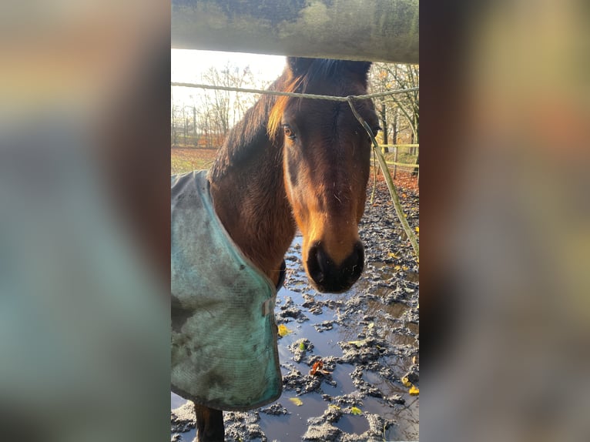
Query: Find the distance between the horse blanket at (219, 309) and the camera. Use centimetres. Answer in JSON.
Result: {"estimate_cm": 134.4}
